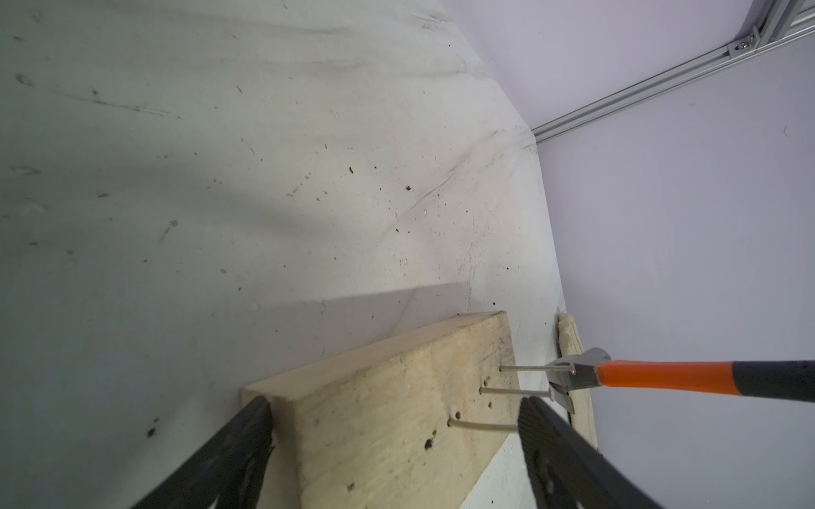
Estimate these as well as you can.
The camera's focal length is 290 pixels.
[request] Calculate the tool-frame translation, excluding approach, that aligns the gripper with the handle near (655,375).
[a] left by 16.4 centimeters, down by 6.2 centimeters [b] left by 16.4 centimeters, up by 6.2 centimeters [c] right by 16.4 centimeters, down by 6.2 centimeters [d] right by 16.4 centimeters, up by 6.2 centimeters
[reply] c
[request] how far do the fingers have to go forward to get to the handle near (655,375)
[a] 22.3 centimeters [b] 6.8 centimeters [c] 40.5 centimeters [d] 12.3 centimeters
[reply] b
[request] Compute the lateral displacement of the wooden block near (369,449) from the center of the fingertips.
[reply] Left by 1.2 centimeters
